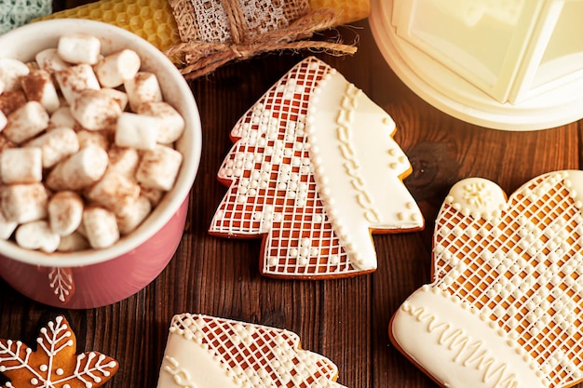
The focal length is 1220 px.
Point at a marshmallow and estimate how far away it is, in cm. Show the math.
Position in the image: (78, 169)
Endpoints: (47, 185), (106, 154)
Span in pixels = √((106 - 47)² + (185 - 154)²) = 67 px
Physical span ≈ 2.2 cm
Depth = focal length × physical span / span in pixels = 1220 × 2.2 / 67 = 40.1 cm
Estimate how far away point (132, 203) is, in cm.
40.6
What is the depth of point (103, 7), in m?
0.486
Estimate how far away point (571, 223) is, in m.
0.478
